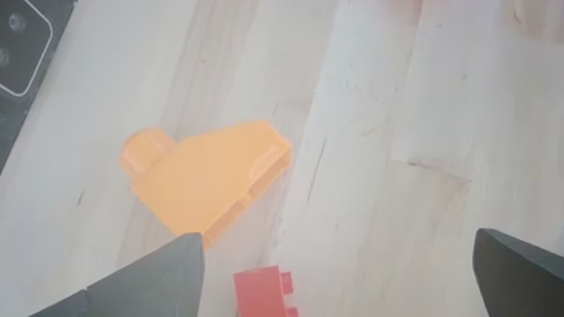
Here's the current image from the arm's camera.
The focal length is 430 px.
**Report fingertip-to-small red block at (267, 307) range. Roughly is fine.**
about 79 millimeters

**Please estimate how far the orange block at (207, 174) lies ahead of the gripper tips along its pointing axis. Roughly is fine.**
about 81 millimeters

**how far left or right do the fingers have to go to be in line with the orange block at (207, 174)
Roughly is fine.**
left 54 millimeters

